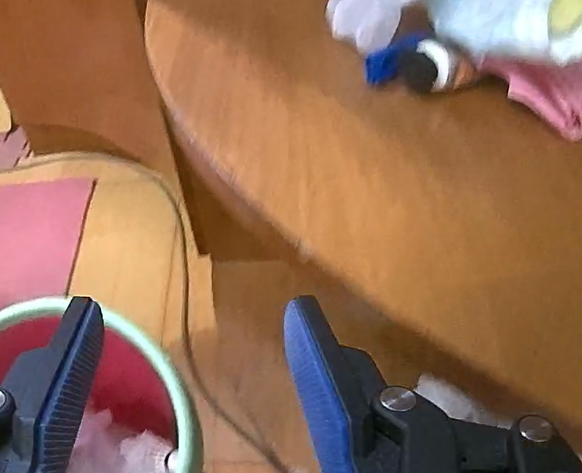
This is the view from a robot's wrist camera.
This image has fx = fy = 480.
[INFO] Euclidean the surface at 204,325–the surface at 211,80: 18.9 inches
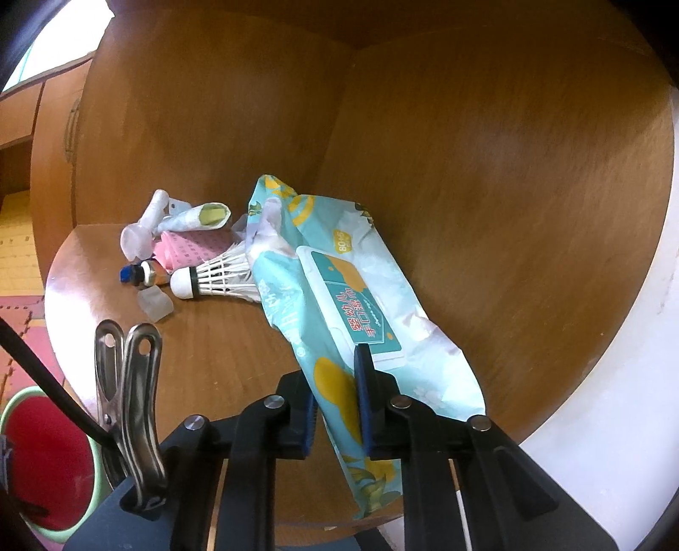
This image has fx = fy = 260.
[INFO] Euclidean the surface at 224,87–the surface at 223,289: 9.5 inches
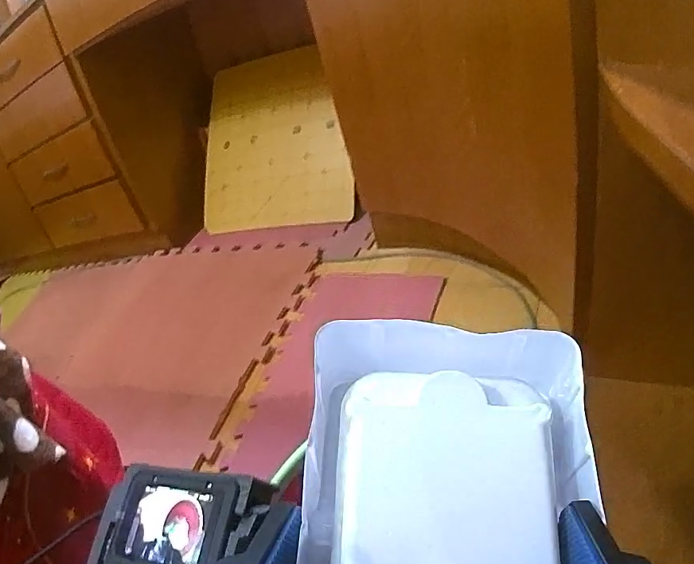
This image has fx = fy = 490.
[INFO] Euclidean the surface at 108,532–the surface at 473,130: 24.0 inches
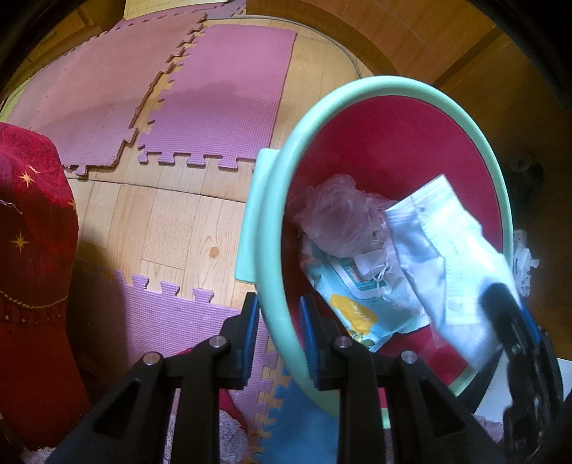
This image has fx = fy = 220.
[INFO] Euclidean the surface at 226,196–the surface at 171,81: 12.4 inches
